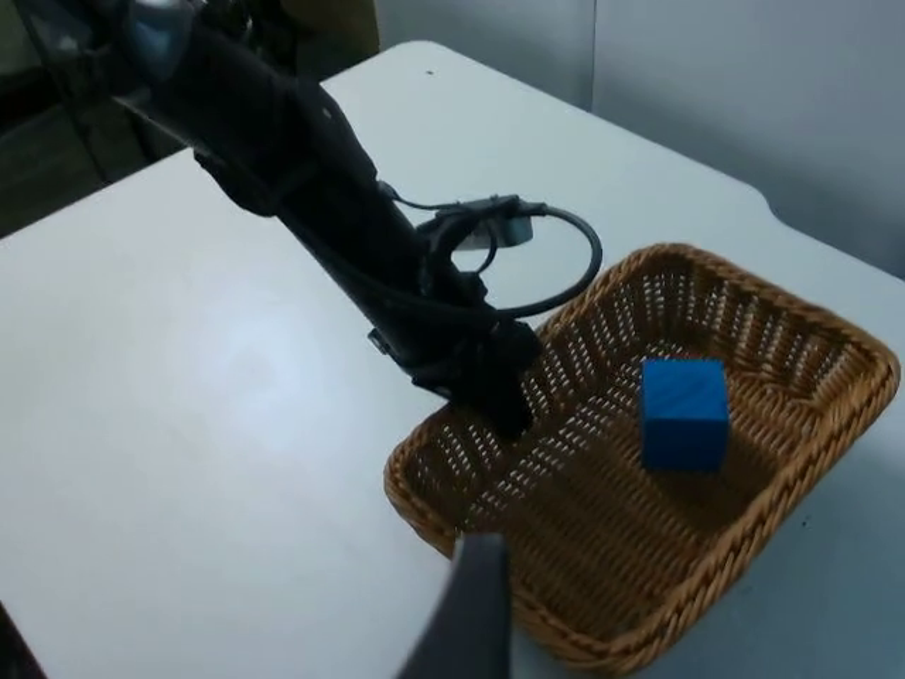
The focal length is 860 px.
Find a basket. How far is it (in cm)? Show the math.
Pixel: (624, 550)
Opposite edges: (543, 343), (766, 542)
Span in pixels = √((766 - 543)² + (542 - 343)²) = 299 px
True span ≈ 19.7 cm
Depth = focal length · true span / span in pixels = 860 · 19.7 / 299 = 56.7 cm
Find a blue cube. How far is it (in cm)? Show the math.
Pixel: (683, 392)
Opposite edges: (685, 360), (685, 470)
Span in pixels = 470 - 360 = 110 px
True span ≈ 7.4 cm
Depth = focal length · true span / span in pixels = 860 · 7.4 / 110 = 57.9 cm
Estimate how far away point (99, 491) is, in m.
0.615
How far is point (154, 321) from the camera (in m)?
0.731
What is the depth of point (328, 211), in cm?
40.7
